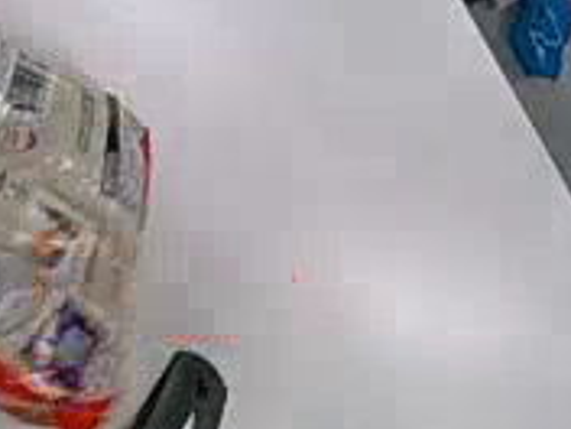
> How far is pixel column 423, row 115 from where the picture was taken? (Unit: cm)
57.2
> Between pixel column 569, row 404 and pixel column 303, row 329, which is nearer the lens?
pixel column 303, row 329
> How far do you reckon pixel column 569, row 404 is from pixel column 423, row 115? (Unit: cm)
39.3
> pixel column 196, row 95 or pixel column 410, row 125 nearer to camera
pixel column 196, row 95
